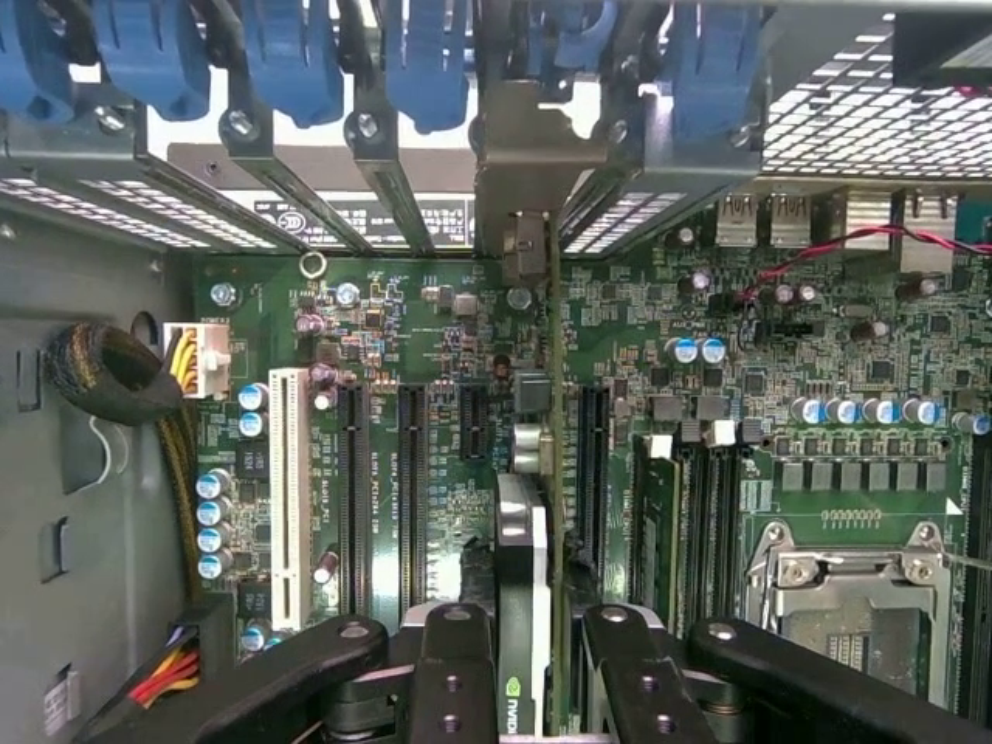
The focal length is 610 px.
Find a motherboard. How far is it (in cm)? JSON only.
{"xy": [769, 437], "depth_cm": 21.5}
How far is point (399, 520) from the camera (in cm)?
21.3
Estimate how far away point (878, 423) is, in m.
0.22
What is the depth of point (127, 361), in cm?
16.3
